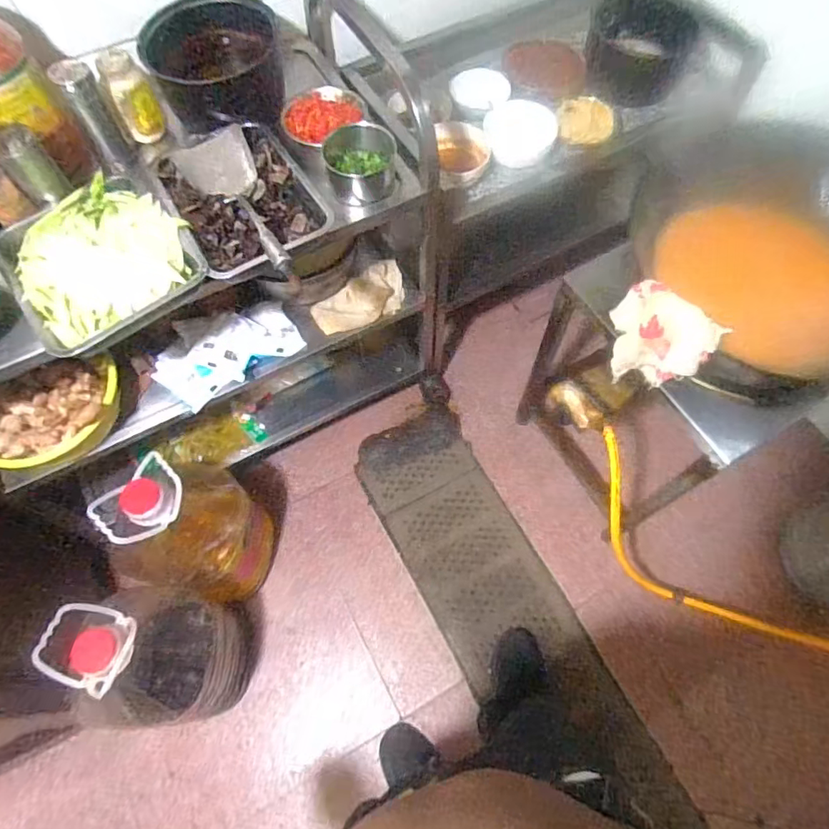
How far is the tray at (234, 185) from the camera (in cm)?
86.5
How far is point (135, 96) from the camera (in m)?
0.89
